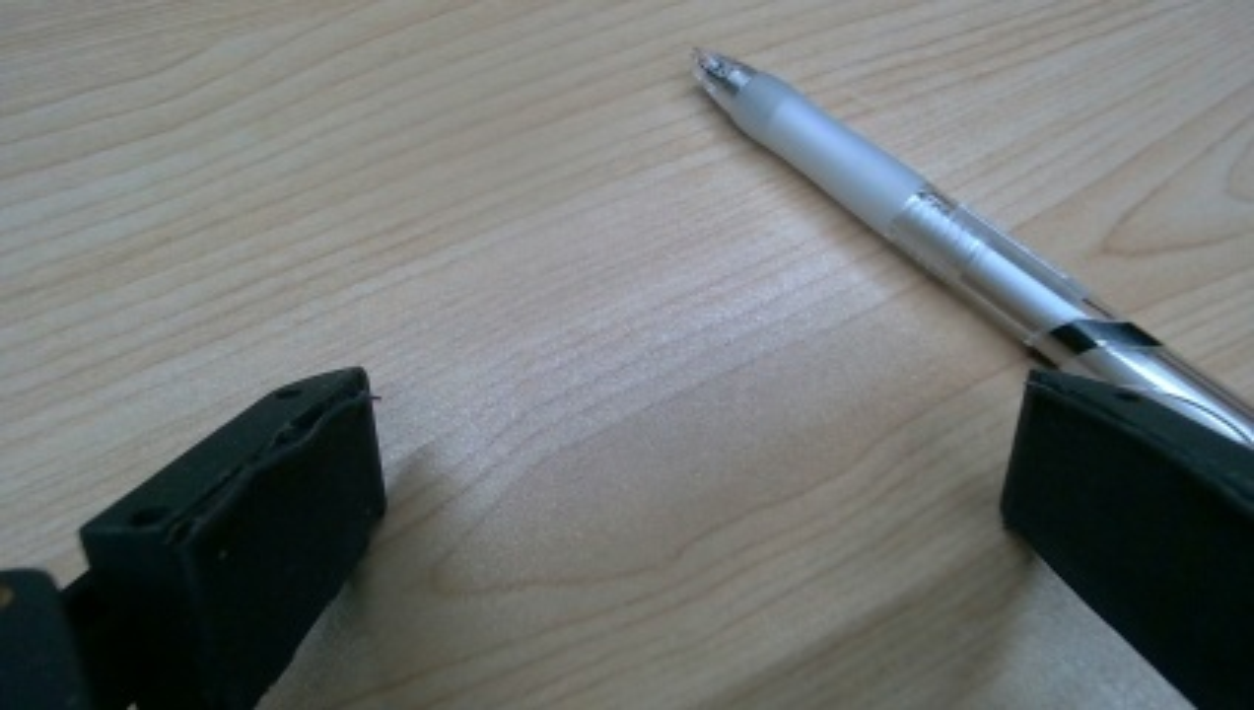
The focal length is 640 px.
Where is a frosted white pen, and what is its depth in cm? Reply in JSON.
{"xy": [1033, 300], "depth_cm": 10.4}
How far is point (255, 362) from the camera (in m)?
0.11
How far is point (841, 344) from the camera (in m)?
0.11
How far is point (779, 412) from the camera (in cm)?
10.4
